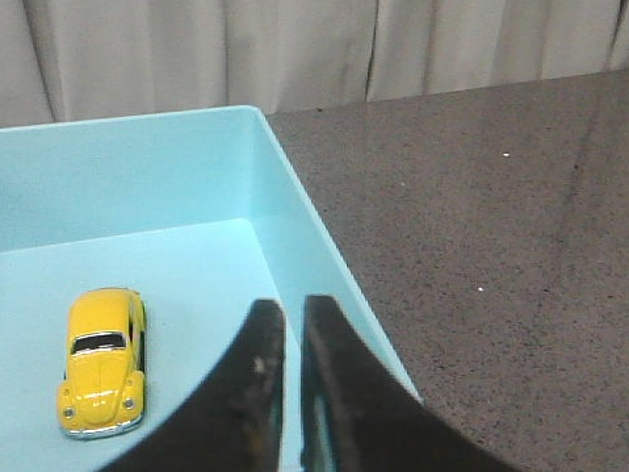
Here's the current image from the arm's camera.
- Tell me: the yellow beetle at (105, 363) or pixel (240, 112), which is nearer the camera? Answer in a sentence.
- The yellow beetle at (105, 363) is the nearer one.
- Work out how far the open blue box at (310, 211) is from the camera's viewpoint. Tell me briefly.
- Somewhere near 372 mm.
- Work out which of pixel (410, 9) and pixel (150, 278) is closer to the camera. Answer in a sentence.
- Pixel (150, 278) is nearer.
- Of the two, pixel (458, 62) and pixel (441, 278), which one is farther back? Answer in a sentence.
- Pixel (458, 62) is further away.
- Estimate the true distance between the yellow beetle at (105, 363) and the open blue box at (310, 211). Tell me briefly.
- Roughly 144 mm in a straight line.
